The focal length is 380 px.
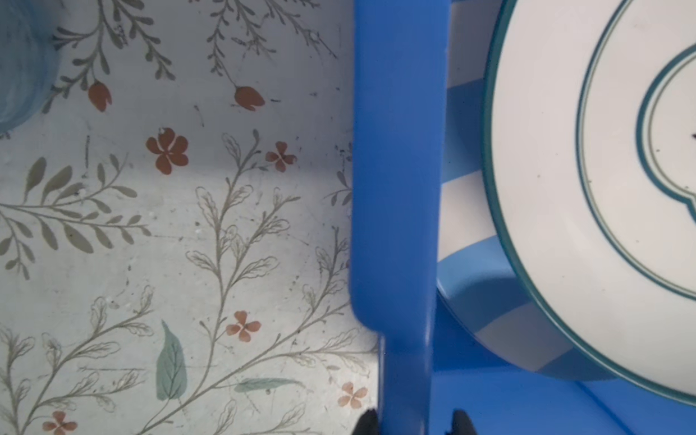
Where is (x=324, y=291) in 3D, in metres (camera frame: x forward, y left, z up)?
(0.186, 0.009, -0.033)

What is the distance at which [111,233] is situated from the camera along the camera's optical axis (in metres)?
0.181

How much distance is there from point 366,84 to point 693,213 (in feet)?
0.436

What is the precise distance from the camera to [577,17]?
0.113 meters

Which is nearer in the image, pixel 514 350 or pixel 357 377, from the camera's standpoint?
pixel 514 350

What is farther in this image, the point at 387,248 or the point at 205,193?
the point at 205,193

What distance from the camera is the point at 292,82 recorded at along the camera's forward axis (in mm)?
172

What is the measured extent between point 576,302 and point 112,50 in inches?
8.16

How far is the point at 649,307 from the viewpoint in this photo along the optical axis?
13.0cm

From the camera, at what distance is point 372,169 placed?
8.1 cm

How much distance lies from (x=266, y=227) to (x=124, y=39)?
89mm

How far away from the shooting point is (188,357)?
0.190 meters

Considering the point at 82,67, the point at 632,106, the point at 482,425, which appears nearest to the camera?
the point at 632,106

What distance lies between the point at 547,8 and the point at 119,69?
0.544ft

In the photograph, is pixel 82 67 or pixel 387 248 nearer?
pixel 387 248

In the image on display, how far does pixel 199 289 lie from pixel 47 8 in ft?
0.388

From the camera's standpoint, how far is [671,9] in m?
0.107

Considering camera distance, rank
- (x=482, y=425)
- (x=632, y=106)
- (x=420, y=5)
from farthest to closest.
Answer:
(x=482, y=425)
(x=632, y=106)
(x=420, y=5)

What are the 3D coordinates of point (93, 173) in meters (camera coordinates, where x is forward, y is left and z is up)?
(0.178, 0.103, 0.017)

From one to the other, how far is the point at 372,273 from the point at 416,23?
50 millimetres

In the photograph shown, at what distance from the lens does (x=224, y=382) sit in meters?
0.191

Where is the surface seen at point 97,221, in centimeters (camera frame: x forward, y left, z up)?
(18.0, 10.3, -0.2)

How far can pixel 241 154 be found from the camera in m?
0.177
